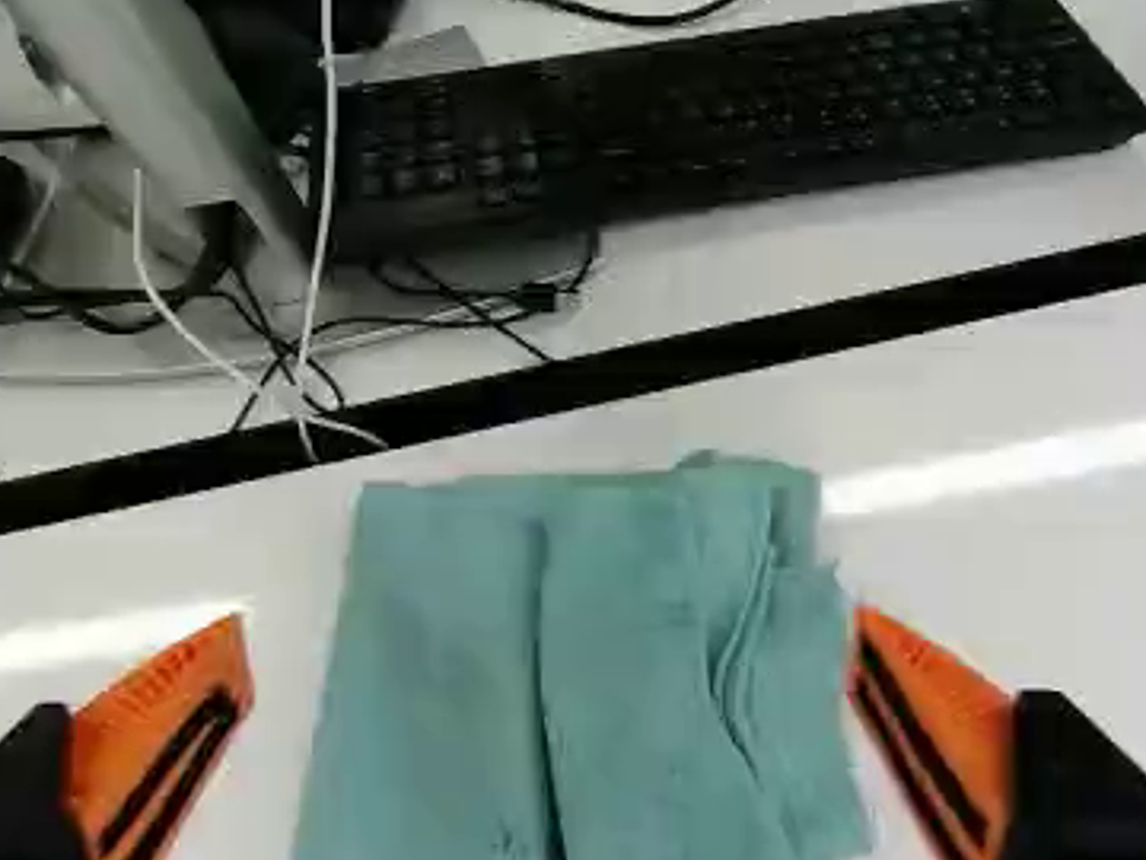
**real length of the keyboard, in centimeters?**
41.8

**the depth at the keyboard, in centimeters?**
40.0

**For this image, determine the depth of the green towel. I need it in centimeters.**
29.0

